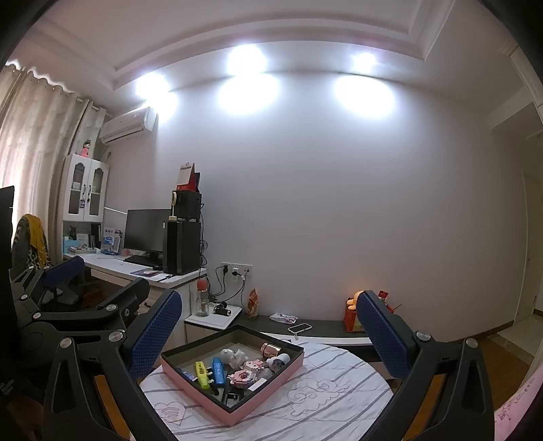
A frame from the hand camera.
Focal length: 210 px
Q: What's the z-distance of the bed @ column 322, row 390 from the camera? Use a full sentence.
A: The bed @ column 322, row 390 appears at a camera distance of 36.5 centimeters.
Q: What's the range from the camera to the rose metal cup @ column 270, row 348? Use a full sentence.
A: From the lens, the rose metal cup @ column 270, row 348 is about 50.2 centimeters away.
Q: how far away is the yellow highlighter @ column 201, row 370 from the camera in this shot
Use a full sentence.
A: Measured from the camera, the yellow highlighter @ column 201, row 370 is 40.4 centimeters away.
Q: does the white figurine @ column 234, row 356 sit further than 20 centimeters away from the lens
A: yep
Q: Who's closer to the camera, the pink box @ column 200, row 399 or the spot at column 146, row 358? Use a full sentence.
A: Between the pink box @ column 200, row 399 and the spot at column 146, row 358, the one more in the foreground is the spot at column 146, row 358.
